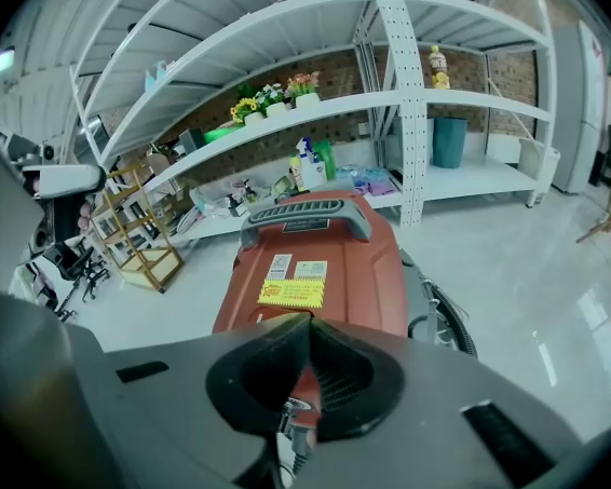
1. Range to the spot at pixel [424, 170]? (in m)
0.559 metres.
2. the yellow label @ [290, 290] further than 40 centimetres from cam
No.
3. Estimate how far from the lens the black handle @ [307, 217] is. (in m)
0.146 metres.
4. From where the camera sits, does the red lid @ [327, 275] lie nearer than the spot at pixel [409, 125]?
Yes.
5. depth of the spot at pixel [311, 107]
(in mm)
486 millimetres.
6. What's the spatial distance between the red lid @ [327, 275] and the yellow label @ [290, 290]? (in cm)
3.7 centimetres.
